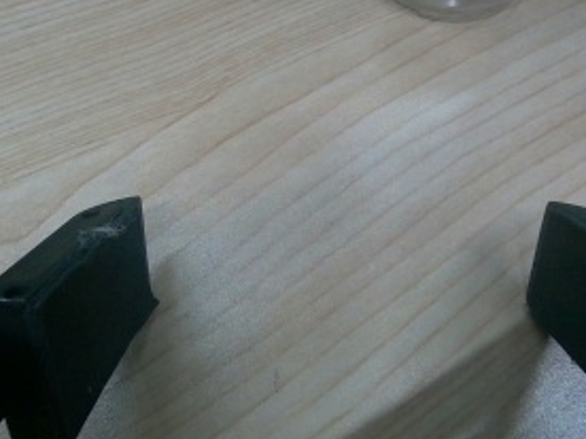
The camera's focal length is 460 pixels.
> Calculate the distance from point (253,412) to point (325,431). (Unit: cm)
It's about 1.5 centimeters.
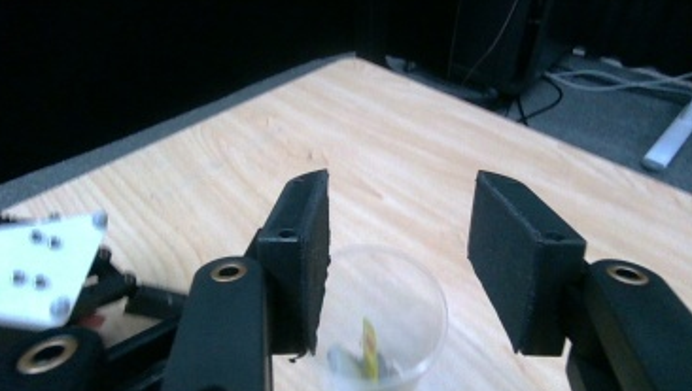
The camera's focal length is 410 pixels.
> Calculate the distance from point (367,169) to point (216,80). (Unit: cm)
It's about 118.4 centimeters.
